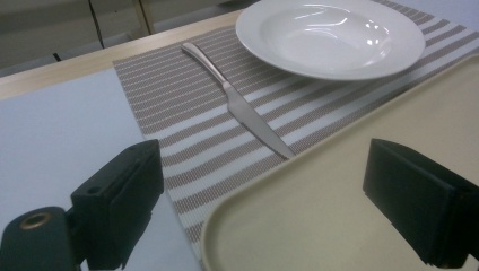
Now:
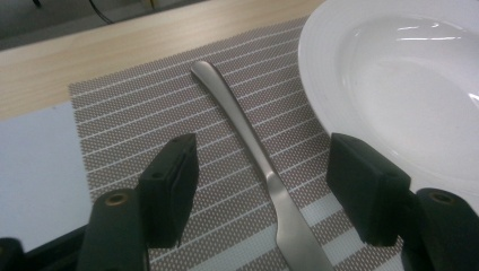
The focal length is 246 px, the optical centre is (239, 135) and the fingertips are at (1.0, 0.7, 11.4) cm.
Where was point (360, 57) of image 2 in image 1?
[278, 31]
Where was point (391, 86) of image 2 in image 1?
[299, 43]
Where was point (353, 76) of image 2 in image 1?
[272, 39]
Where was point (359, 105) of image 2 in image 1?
[278, 51]
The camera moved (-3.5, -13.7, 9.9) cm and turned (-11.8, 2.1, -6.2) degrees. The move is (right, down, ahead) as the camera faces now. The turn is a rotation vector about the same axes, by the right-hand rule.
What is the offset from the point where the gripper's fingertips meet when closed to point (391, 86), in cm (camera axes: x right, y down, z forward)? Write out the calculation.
In image 1: (299, 43)
Lens distortion: small
Corrected for the turn = (299, 43) rotated by (11.8, -2.1, 6.2) degrees = (309, -12)
Shift in y = -12 - 86 = -98 px
Pixels from centre = -12 - 135 = -147 px
Depth = (focal length · move down - pixels from centre · move ahead) / shift = (246 · (-13.7) - (-147) · 9.9) / (-98) = (-3370.2 - (-1455.3)) / (-98) = -1914.9 / (-98) = 19.5 cm
Right of the camera = (x - centre x) · depth / focal length = (391 - 239) · 19.5 / 246 = 12.0 cm
Down from the camera = (y - centre y) · depth / focal length = (86 - 135) · 19.5 / 246 = -3.9 cm
From the fingertips = (right, down, depth) - fingertips = (12.0, -3.9, 19.5) - (1.0, 0.7, 11.4) = (11.0, -4.6, 8.1) cm
Between the fingers? no
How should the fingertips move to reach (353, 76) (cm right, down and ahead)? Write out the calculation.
In image 1: (272, 39)
Lens distortion: small
Corrected for the turn = (272, 39) rotated by (11.8, -2.1, 6.2) degrees = (280, -20)
Shift in y = -20 - 76 = -96 px
Pixels from centre = -20 - 135 = -155 px
Depth = (focal length · move down - pixels from centre · move ahead) / shift = (246 · (-13.7) - (-155) · 9.9) / (-96) = (-3370.2 - (-1534.5)) / (-96) = -1835.7 / (-96) = 19.1 cm
Right of the camera = (x - centre x) · depth / focal length = (353 - 239) · 19.1 / 246 = 8.9 cm
Down from the camera = (y - centre y) · depth / focal length = (76 - 135) · 19.1 / 246 = -4.6 cm
From the fingertips = (right, down, depth) - fingertips = (8.9, -4.6, 19.1) - (1.0, 0.7, 11.4) = (7.9, -5.3, 7.7) cm
Between the fingers? no
